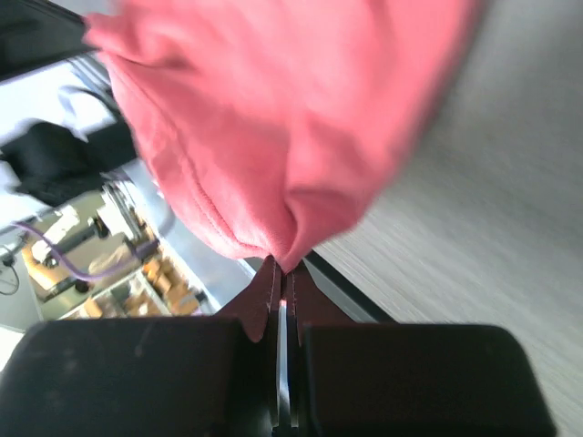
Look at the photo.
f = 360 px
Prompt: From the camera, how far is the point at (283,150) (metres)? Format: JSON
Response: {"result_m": 0.180}

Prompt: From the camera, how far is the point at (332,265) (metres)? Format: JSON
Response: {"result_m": 0.263}

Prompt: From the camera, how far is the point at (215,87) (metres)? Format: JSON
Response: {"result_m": 0.201}

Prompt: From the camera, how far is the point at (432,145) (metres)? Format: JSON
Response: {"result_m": 0.142}

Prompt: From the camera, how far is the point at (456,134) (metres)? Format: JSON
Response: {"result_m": 0.131}

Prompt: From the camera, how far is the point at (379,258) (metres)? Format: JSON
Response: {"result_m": 0.211}

